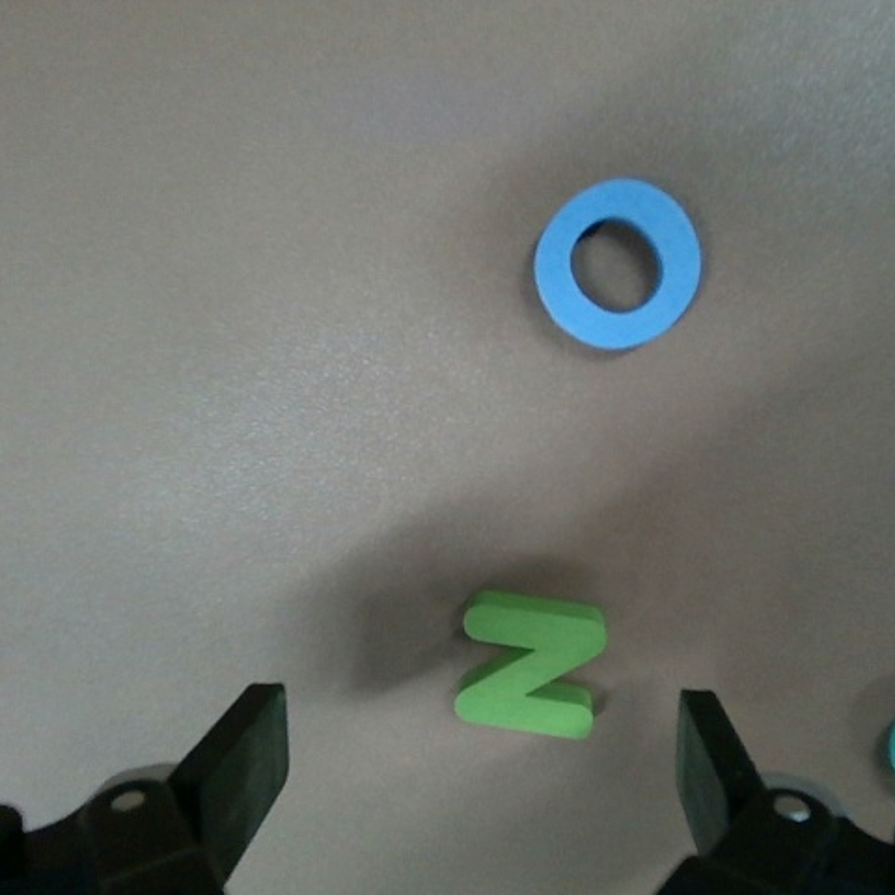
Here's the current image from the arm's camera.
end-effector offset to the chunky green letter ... 1.6 centimeters to the right, 2.3 centimeters up, 0.2 centimeters back
